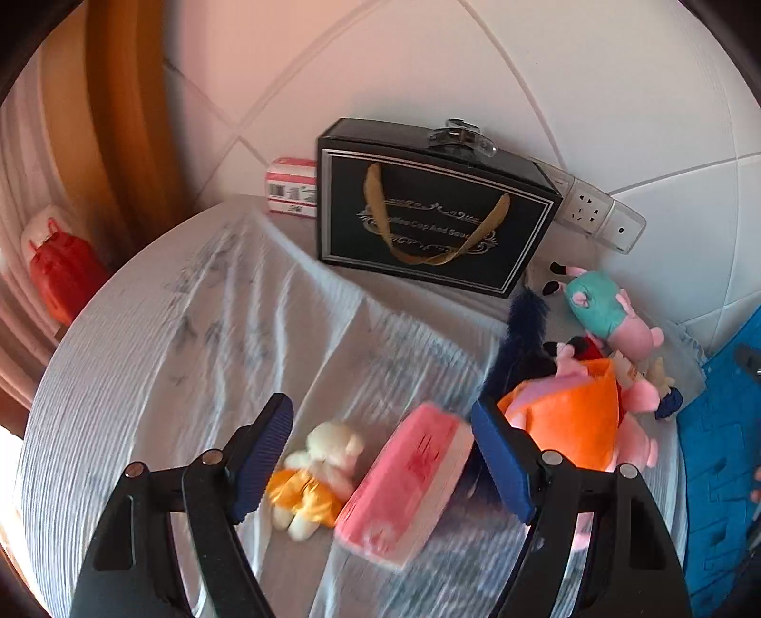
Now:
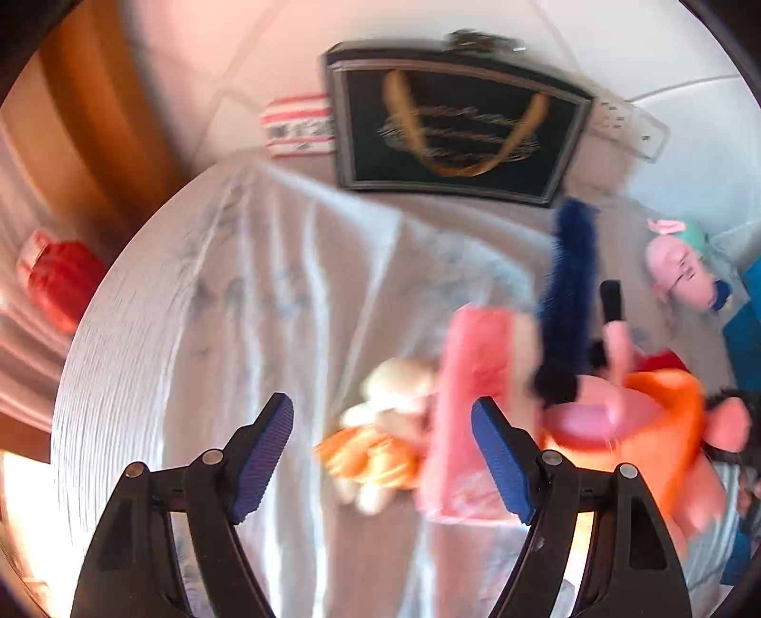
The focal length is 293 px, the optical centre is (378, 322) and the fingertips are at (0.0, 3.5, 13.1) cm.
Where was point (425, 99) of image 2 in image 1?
[398, 193]
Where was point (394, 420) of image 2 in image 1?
[325, 468]
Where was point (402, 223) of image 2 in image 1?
[362, 301]
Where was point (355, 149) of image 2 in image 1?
[332, 229]
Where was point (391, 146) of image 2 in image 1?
[366, 228]
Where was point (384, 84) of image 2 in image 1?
[363, 175]
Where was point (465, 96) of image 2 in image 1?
[435, 192]
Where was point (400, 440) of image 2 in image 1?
[326, 486]
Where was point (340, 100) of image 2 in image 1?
[324, 183]
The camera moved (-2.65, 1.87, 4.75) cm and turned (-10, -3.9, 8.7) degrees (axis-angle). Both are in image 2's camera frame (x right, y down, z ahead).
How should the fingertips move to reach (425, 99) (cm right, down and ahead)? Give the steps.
Match in image 1: (398, 193)
Lens distortion: too large to triangulate
Depth ≈ 21.2 cm
Right of the camera ≈ 4.4 cm
Down from the camera ≈ -20.8 cm
From the fingertips = (right, down, depth) − fingertips = (4.4, -20.8, 21.2) − (0.0, 3.5, 13.1) = (4.4, -24.3, 8.1) cm
Between the fingers? no
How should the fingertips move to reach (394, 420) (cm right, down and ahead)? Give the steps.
Match in image 1: (325, 468)
Lens distortion: too large to triangulate
Depth ≈ 18.2 cm
Right of the camera ≈ 1.0 cm
Down from the camera ≈ 6.3 cm
From the fingertips = (right, down, depth) − fingertips = (1.0, 6.3, 18.2) − (0.0, 3.5, 13.1) = (1.0, 2.8, 5.1) cm
Between the fingers? no
